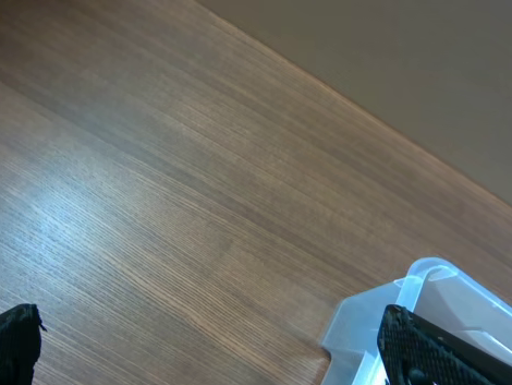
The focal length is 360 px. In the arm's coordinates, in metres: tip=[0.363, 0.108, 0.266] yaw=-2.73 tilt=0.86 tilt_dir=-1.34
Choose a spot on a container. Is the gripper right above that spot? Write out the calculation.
Container: pixel (440, 293)
Spot straight below the gripper: (153, 334)
Error right in the image ≈ 0.240 m
Error up in the image ≈ 0.033 m
Image right, in the arm's axes = (cos(yaw), sin(yaw)) = (cos(-2.73), sin(-2.73)) = (-0.916, -0.400)
Image up, in the arm's axes = (-sin(yaw), cos(yaw)) = (0.400, -0.916)
Move = error right × image right + error up × image up = 0.240 × (-0.916, -0.400) + 0.033 × (0.400, -0.916) = (-0.207, -0.126) m
New position = tip + move = (0.363, 0.108) + (-0.207, -0.126) = (0.156, -0.018) m
Distance to move = √((-0.207)² + (-0.126)²) = 0.242 m
Lined up (within 0.02 m)? 0.242 ≥ 0.02, so no
